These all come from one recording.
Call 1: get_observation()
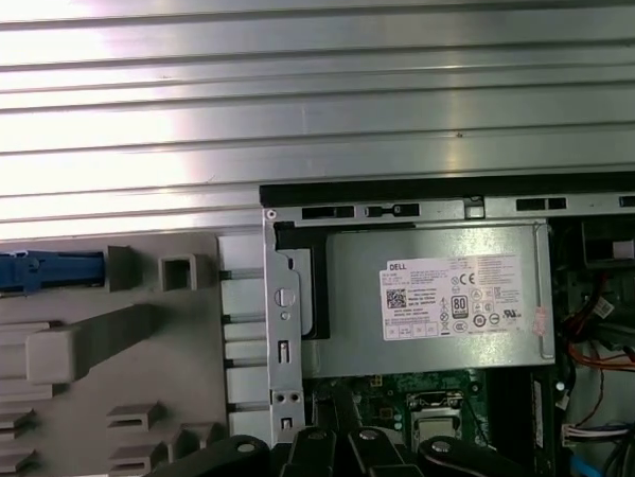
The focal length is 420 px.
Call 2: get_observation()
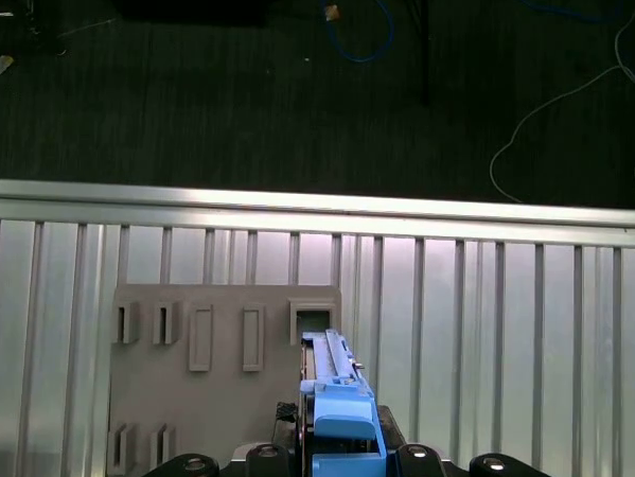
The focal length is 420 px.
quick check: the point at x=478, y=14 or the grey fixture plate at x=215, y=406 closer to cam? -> the grey fixture plate at x=215, y=406
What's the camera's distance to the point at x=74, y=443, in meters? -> 0.372 m
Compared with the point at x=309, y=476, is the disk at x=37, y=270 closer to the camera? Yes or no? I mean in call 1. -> no
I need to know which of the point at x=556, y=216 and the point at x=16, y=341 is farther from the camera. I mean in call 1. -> the point at x=16, y=341
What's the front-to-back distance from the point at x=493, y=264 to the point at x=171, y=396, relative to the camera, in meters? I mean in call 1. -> 0.137 m
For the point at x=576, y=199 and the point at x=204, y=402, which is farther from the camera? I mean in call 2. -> the point at x=576, y=199
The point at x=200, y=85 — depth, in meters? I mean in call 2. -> 1.221 m
